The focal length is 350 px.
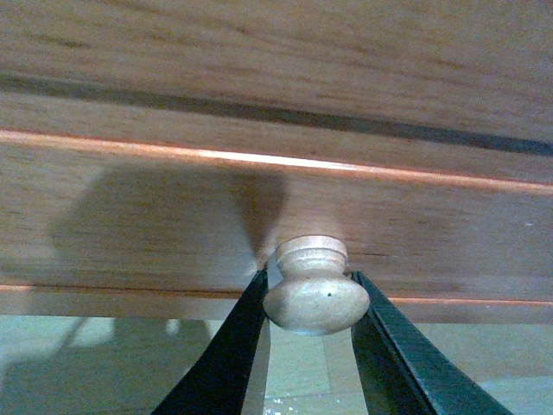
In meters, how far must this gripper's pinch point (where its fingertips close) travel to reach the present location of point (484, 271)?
0.06

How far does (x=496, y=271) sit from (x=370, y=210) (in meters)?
0.06

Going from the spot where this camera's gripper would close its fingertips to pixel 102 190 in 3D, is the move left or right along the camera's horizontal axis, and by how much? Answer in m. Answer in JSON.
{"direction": "left", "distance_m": 0.041}

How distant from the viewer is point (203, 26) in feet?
0.14

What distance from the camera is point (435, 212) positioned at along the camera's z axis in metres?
0.07

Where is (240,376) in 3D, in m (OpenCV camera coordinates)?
(-0.006, 0.029, 0.062)

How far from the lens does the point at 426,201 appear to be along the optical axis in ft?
0.23

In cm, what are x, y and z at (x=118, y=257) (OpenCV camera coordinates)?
(-4.1, 1.2, 9.0)

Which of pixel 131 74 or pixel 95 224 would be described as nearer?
pixel 131 74

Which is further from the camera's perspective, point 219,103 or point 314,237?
point 314,237

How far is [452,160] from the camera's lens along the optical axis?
0.06m

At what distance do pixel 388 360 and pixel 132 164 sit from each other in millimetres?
62

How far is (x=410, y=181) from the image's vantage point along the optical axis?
0.07 meters

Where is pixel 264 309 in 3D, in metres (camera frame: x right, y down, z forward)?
(-0.003, 0.022, 0.077)

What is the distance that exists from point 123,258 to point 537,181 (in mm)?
96

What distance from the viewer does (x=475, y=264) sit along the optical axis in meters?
0.10

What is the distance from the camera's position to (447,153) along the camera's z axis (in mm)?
61

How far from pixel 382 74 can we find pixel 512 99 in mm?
22

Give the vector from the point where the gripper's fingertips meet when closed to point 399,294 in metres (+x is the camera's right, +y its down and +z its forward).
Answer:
(0.037, 0.009, 0.027)

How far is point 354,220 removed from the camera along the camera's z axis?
0.250 ft

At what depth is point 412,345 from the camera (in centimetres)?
6.9

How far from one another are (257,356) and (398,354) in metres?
0.03

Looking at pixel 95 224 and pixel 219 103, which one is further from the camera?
pixel 95 224

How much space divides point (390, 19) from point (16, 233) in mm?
84

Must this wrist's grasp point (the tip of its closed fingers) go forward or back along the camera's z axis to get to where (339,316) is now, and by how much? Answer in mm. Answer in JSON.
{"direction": "back", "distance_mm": 27}
